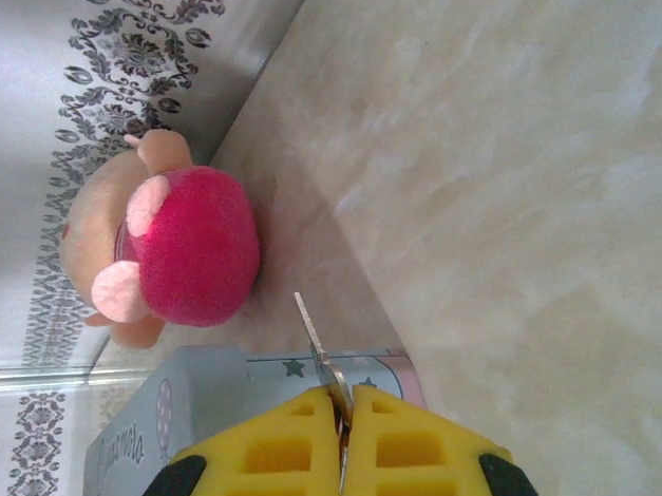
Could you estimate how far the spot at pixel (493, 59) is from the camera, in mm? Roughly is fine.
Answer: 127
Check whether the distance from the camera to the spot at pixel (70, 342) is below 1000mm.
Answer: Yes
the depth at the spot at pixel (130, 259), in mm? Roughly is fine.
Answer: 203
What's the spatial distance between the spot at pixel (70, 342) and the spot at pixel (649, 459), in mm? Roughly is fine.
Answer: 773
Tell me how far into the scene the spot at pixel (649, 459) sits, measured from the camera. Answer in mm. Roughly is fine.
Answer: 84
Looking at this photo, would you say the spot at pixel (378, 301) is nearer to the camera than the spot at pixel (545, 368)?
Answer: No
